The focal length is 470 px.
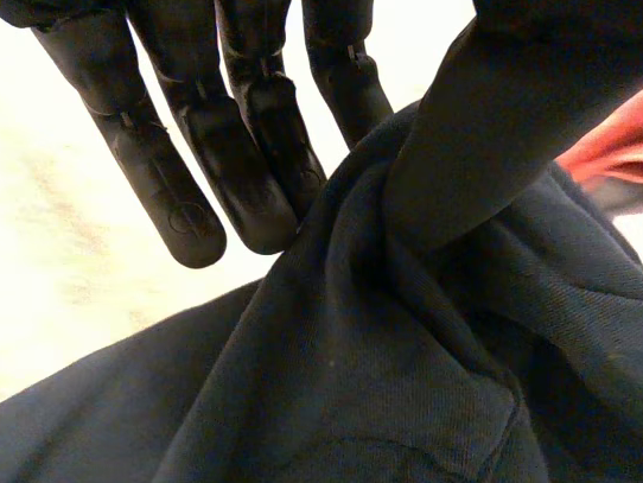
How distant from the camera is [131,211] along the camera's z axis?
2.095 ft

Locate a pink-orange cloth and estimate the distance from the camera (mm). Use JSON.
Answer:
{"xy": [634, 143], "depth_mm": 518}

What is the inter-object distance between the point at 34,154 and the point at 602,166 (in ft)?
2.26

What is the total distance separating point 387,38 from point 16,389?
2.806ft

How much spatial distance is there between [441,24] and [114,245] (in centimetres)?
82.3

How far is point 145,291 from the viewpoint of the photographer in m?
0.63

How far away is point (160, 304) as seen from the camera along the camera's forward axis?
25.13 inches

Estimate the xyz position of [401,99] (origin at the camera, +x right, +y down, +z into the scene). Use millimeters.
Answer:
(158, -281, 931)

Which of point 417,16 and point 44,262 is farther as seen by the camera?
point 417,16

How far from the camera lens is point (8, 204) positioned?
22.33 inches

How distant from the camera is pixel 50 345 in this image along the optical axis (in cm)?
56.4

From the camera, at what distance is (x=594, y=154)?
1.807 feet

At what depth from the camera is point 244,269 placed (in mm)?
709

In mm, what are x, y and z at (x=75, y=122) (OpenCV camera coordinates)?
(-327, -158, 620)

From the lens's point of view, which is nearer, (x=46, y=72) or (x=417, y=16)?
(x=46, y=72)

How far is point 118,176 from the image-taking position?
63.7cm

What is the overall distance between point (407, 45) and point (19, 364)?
869mm
